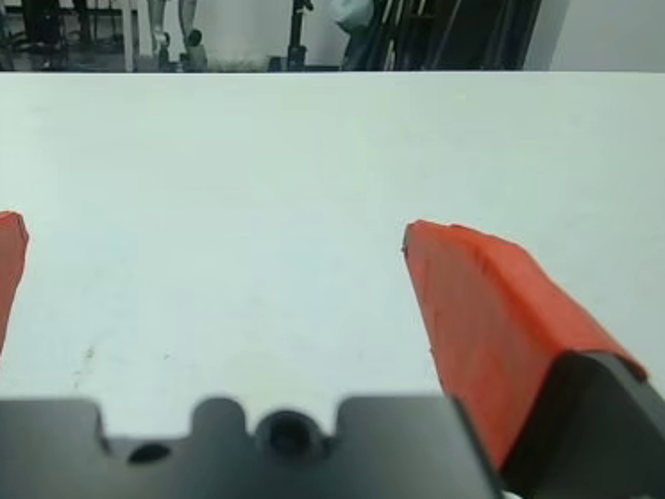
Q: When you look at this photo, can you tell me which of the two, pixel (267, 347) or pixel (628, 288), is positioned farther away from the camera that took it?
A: Pixel (628, 288).
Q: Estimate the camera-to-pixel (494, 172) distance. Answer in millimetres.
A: About 416 millimeters.
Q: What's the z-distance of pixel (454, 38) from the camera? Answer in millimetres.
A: About 2189 millimeters.
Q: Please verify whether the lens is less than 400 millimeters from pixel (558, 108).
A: No.
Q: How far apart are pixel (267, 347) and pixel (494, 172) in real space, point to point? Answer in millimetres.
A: About 266 millimeters.
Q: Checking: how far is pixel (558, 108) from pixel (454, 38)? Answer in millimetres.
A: About 1729 millimeters.
